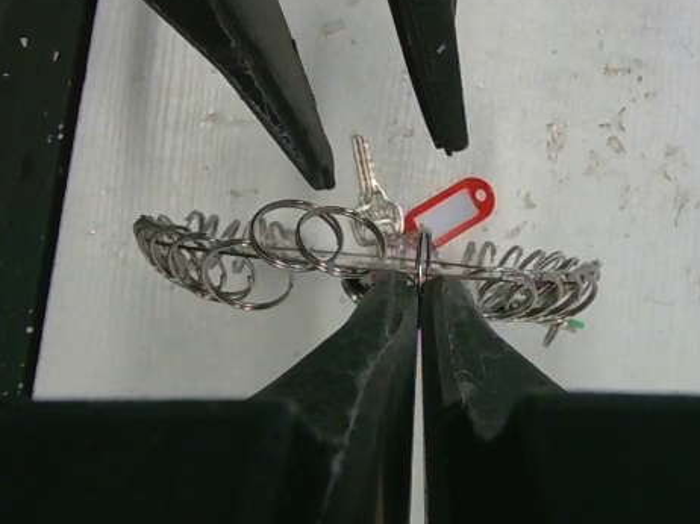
In terms of horizontal position, does the gripper sit left of the key at column 371, row 193? no
Does a forward move of 100 millimeters take the gripper's fingertips past the key at column 371, row 193? no
camera frame: the location of the key at column 371, row 193 relative to the red tag at column 456, row 209, as left/right, up/down, forward/back distances? [mm] Roughly is fine. 40 left, 8 up, 18 back
